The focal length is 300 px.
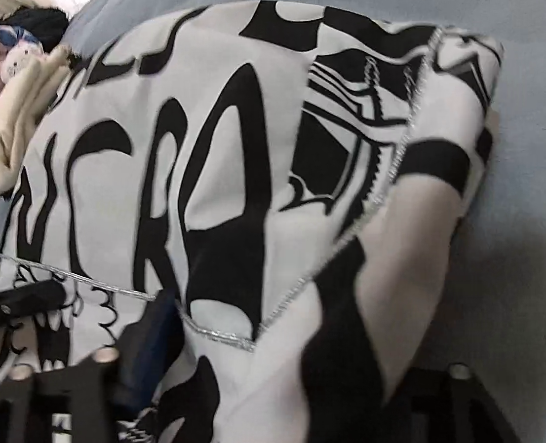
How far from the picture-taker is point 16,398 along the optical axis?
0.144 ft

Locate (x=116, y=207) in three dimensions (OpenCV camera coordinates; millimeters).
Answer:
(-71, -6, 125)

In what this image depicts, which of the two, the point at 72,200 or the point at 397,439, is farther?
the point at 72,200

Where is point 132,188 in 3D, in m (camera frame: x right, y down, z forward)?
(-0.062, -0.015, 0.124)

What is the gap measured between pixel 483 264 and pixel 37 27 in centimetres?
137.0

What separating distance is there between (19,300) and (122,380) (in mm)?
122

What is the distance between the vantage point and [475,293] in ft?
0.276

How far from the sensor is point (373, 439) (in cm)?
5.0

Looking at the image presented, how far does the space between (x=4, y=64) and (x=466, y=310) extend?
3.912 ft

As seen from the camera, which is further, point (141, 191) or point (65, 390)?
point (141, 191)

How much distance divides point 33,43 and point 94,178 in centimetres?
106.9

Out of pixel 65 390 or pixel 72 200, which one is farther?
pixel 72 200

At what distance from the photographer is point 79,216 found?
13.1 cm

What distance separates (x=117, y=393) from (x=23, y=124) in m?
0.519

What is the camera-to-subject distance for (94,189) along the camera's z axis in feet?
0.426

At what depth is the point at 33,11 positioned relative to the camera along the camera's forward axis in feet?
2.366

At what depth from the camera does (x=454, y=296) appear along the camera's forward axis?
0.088m

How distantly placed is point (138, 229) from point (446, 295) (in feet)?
0.401

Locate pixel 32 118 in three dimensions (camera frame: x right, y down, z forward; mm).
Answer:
(-404, -178, 371)

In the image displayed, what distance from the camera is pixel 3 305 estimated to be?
119mm

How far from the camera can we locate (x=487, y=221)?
3.45 inches
